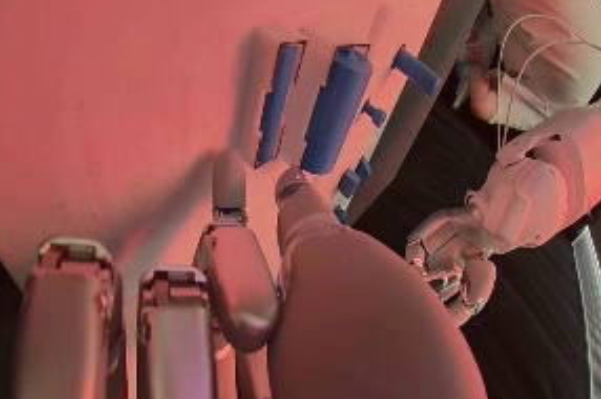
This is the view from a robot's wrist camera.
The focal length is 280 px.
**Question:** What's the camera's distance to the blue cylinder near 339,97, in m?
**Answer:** About 0.133 meters.

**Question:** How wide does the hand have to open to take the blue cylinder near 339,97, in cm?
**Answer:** About 2.1 centimeters.

